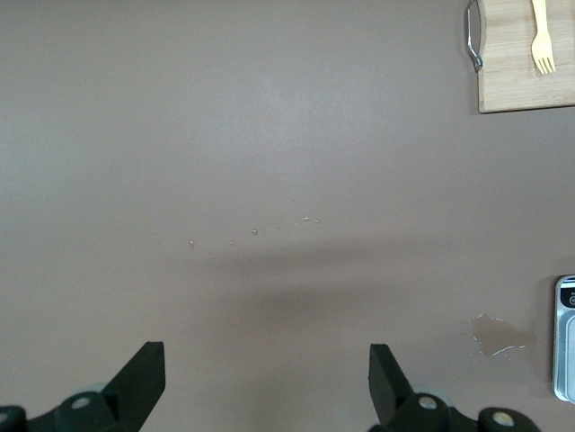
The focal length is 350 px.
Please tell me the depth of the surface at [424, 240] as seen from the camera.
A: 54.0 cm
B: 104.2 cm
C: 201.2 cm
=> A
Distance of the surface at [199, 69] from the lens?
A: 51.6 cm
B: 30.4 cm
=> A
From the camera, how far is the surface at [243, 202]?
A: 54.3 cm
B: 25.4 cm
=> A
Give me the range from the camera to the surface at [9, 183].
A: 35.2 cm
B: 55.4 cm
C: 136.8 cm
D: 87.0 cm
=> B
